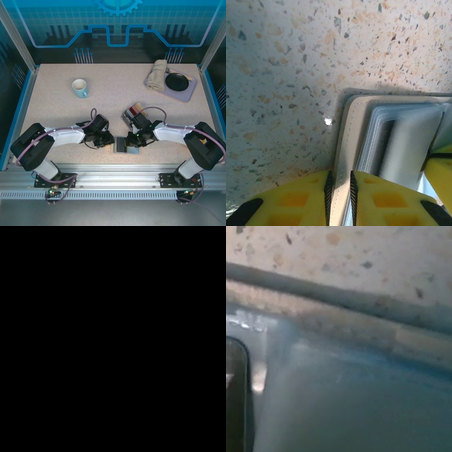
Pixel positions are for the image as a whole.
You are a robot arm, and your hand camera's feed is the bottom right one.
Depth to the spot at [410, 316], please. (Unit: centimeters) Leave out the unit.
6.9
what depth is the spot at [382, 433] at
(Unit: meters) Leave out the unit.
0.074
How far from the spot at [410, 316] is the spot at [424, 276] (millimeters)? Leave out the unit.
6
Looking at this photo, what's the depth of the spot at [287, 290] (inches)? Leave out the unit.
2.9
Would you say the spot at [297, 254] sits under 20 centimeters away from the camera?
Yes
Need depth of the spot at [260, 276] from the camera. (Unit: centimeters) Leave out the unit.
7.6
